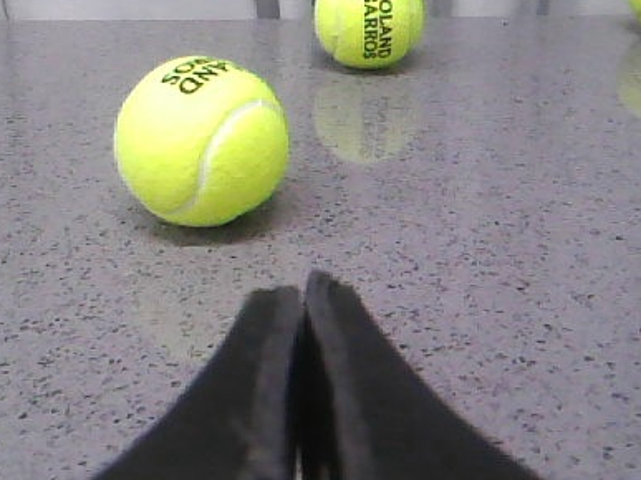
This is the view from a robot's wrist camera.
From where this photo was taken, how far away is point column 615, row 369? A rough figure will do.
255 mm
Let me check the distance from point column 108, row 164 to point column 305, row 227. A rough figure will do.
116 mm
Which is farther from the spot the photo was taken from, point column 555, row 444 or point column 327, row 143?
point column 327, row 143
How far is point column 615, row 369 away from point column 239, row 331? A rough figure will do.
182 mm
